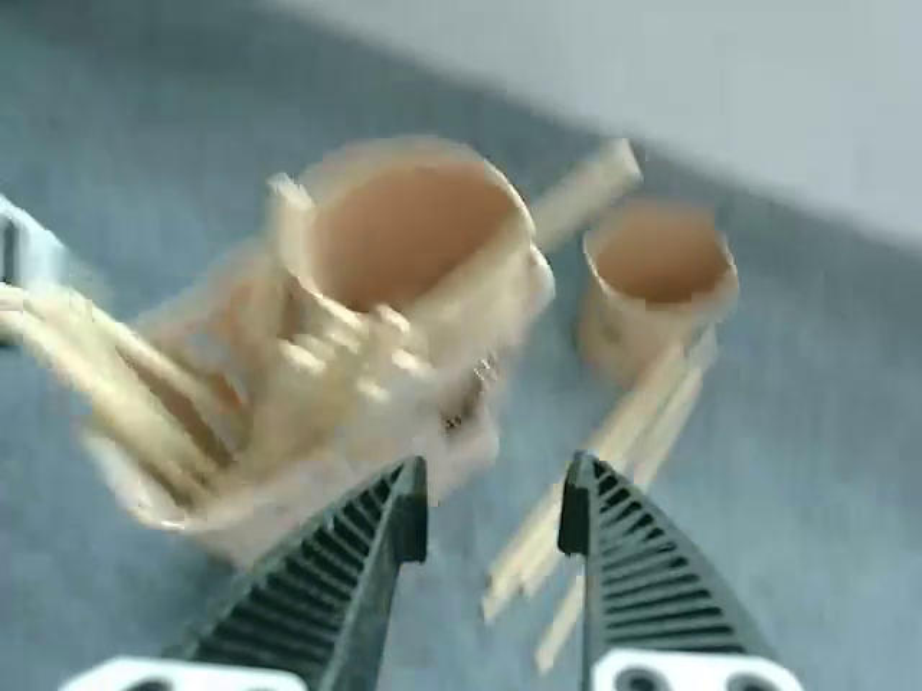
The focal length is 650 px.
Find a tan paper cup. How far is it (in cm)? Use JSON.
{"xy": [664, 284], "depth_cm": 39.0}
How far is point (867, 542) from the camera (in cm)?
34.0
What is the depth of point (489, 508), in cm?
33.5
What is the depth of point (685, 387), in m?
0.380
